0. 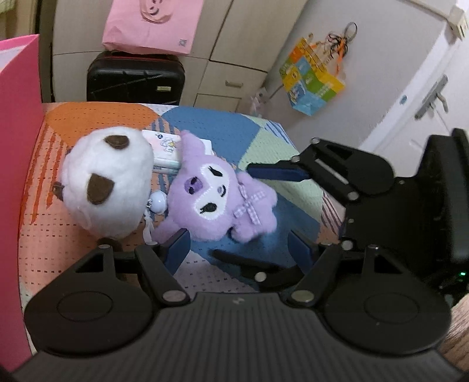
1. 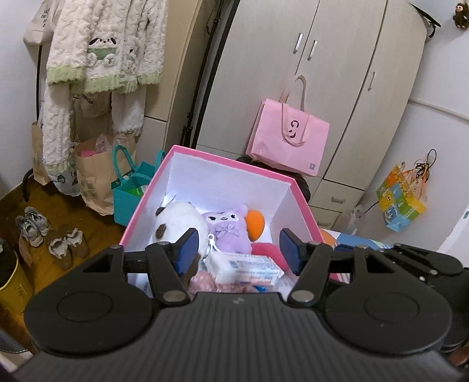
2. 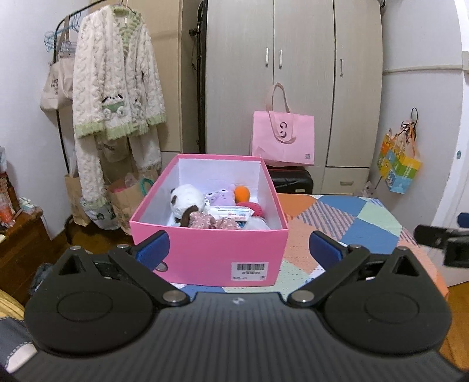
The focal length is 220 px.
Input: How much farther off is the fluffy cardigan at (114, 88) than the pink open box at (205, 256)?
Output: Approximately 497 mm
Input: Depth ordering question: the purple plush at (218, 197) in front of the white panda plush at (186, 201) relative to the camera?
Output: No
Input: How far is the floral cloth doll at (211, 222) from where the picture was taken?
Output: Approximately 324 mm
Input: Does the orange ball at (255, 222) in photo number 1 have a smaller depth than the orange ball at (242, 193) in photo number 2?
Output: Yes
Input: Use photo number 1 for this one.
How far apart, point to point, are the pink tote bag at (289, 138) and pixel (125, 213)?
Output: Approximately 760 mm
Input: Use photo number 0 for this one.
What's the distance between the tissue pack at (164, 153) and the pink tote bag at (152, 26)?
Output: Approximately 618 mm
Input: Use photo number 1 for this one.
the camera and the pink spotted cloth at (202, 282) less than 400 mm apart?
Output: Yes
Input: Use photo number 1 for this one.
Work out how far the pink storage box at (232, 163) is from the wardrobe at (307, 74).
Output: Approximately 760 mm
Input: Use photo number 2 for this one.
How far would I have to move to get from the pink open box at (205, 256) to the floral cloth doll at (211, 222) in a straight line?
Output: Approximately 66 mm
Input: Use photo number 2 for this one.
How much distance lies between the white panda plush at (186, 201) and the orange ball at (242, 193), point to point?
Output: Approximately 153 mm
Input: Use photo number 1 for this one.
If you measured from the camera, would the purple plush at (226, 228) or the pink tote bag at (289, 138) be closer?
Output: The purple plush
